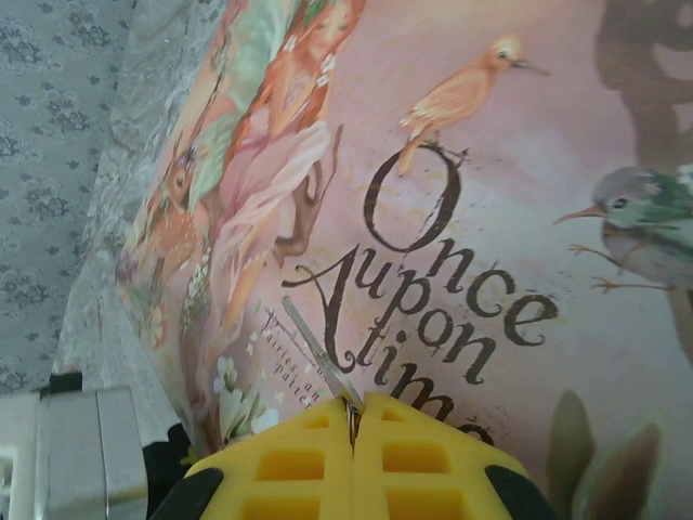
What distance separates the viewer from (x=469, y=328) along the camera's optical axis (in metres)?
0.091

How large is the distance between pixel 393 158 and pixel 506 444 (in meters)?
0.073

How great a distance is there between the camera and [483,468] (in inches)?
2.46

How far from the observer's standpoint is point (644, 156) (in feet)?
0.246

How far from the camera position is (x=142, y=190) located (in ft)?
1.362

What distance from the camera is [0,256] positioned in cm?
51.2

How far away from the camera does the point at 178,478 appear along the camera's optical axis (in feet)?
0.536

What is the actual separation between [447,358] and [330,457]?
0.036 m

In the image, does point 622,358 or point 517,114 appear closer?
point 622,358

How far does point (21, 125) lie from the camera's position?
508 mm

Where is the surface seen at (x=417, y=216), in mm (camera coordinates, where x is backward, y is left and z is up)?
(-105, -17, 11)

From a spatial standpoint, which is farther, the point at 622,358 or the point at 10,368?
the point at 10,368

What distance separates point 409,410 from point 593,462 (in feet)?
0.107

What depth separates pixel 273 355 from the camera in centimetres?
12.9

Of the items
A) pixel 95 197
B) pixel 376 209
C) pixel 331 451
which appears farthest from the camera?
pixel 95 197

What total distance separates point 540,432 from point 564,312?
0.075 ft

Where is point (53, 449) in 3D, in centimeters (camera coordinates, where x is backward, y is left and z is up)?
(-10.8, 7.6, -4.9)

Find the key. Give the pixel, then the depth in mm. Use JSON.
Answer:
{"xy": [317, 349], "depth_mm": 117}

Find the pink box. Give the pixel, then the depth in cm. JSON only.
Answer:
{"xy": [520, 163], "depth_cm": 9.1}
